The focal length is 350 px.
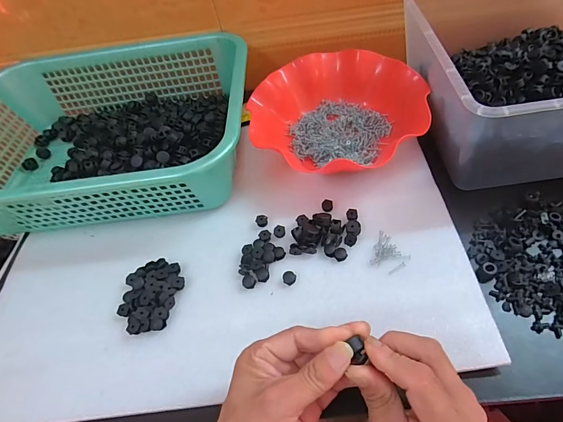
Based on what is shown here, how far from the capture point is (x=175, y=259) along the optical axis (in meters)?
0.410

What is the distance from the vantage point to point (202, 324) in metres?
0.362

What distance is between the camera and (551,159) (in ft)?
1.188

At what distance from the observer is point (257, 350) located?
0.263 m

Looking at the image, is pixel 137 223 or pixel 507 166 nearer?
pixel 507 166

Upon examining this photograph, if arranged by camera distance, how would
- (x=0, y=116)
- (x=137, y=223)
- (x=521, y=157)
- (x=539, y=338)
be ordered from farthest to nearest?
(x=0, y=116) > (x=137, y=223) > (x=521, y=157) > (x=539, y=338)

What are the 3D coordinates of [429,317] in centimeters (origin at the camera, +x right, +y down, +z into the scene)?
(14.0, 10.2, 31.9)

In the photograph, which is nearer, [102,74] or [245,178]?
[245,178]

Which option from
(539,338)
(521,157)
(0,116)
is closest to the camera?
(539,338)

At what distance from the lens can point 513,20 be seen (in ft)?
1.731

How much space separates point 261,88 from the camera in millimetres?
486

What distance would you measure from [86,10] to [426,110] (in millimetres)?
498

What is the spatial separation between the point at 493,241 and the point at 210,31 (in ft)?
1.573

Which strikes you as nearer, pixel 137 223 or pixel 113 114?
pixel 137 223

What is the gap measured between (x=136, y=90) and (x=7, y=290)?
0.338 m

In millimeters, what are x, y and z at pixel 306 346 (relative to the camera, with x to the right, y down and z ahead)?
(19, 99, 256)

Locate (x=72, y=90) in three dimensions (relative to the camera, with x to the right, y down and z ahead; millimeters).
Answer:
(-328, -192, 590)

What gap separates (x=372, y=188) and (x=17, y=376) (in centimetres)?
41.6

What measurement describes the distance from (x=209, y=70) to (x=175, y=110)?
0.274 feet

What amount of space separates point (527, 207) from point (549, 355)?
0.541ft

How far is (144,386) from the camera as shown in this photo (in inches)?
13.19

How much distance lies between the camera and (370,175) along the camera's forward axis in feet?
1.430

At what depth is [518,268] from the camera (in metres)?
0.336
